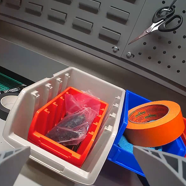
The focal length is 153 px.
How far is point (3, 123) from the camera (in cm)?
35.9
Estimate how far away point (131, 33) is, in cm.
35.0
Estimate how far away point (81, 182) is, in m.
0.205
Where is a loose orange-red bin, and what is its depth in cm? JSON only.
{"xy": [55, 146], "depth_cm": 24.2}
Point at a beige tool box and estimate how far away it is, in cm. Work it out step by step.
Location: (57, 165)
Edge pixels: (16, 99), (113, 142)
Apparent size = √((113 - 16)² + (142 - 99)²) = 106 px
Physical size ≈ 14.9 cm
Distance = focal length × physical size / apparent size = 153 × 14.9 / 106 = 21.5 cm
